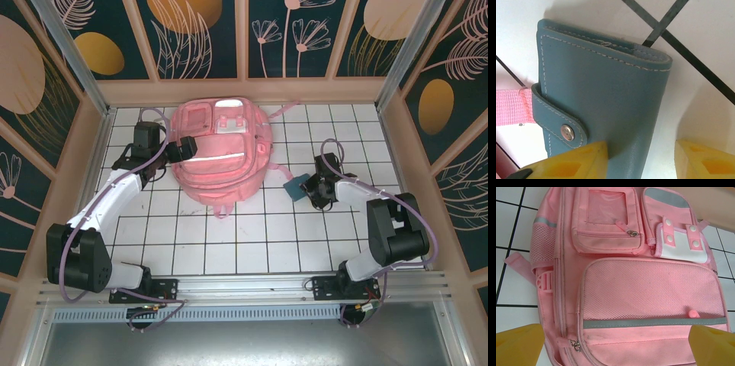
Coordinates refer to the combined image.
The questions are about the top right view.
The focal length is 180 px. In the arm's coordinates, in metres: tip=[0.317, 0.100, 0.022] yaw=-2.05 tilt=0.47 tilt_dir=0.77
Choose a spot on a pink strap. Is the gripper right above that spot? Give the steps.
Pink strap: at (505, 109)
Spot straight below the gripper: (641, 149)
Offset right in the image ≈ -0.104 m
Offset up in the image ≈ 0.006 m
Image right, in the arm's axes = (cos(yaw), sin(yaw)) = (cos(-2.05), sin(-2.05)) = (-0.461, -0.887)
Image up, in the arm's axes = (-sin(yaw), cos(yaw)) = (0.887, -0.461)
Move = offset right · image right + offset up · image up = -0.104 · (-0.461, -0.887) + 0.006 · (0.887, -0.461) = (0.053, 0.089) m
New position = tip + move = (0.317, 0.100) + (0.053, 0.089) = (0.370, 0.189) m
Length of the move = √(0.053² + 0.089²) = 0.104 m
Lined up (within 0.02 m)? 0.104 ≥ 0.02, so no
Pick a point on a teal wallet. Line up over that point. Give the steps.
Teal wallet: at (601, 90)
Spot straight below the gripper: (641, 149)
Offset right in the image ≈ -0.015 m
Offset up in the image ≈ 0.033 m
Image right, in the arm's axes = (cos(yaw), sin(yaw)) = (cos(-2.05), sin(-2.05)) = (-0.461, -0.887)
Image up, in the arm's axes = (-sin(yaw), cos(yaw)) = (0.887, -0.461)
Move = offset right · image right + offset up · image up = -0.015 · (-0.461, -0.887) + 0.033 · (0.887, -0.461) = (0.036, -0.002) m
New position = tip + move = (0.317, 0.100) + (0.036, -0.002) = (0.353, 0.098) m
Length of the move = √(0.036² + (-0.002)²) = 0.036 m
Lined up before moving (within 0.02 m)? 0.036 ≥ 0.02, so no
